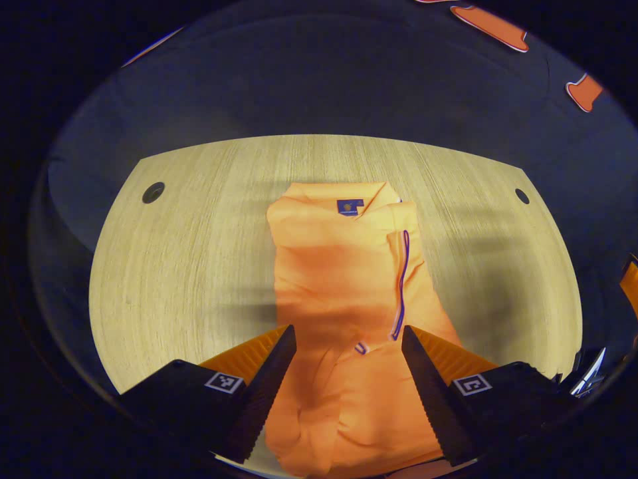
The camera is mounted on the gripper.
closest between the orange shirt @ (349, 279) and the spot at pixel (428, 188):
the orange shirt @ (349, 279)
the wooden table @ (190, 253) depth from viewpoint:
11.2 inches
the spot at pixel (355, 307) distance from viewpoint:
9.2 inches
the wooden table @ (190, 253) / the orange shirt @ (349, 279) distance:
9.5 inches
